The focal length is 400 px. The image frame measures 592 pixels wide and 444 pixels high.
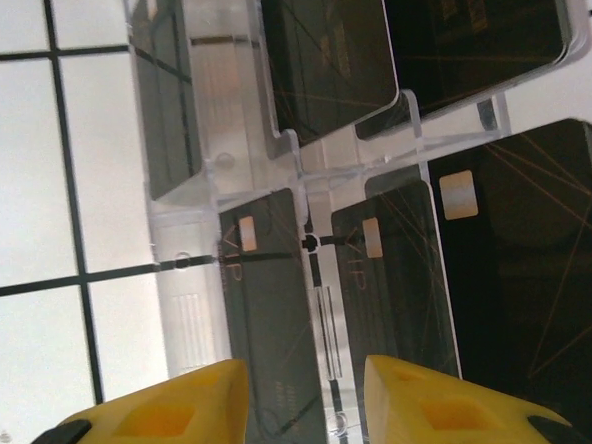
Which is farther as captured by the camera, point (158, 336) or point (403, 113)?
point (158, 336)

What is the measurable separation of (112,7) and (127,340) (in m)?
0.149

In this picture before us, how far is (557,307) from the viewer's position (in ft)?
0.277

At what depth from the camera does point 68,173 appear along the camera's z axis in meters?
0.171

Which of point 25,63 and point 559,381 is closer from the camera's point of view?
point 559,381

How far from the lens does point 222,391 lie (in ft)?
0.238

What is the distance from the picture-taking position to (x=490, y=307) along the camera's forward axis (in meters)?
0.094

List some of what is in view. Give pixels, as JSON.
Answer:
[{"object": "clear rack", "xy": [228, 139]}, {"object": "black cards", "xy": [268, 320]}]

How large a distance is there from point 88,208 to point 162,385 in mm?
120

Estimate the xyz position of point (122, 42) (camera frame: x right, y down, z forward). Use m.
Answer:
(-0.079, -0.081, 0.180)

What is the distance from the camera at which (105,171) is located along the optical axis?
0.173 meters

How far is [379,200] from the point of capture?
112mm

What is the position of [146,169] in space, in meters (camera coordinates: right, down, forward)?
(-0.066, -0.023, 0.174)

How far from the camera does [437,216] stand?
0.102 meters

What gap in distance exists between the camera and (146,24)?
0.548 feet

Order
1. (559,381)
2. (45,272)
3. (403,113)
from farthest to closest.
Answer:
(45,272) → (403,113) → (559,381)

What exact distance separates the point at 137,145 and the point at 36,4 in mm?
76

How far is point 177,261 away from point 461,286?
0.120 metres
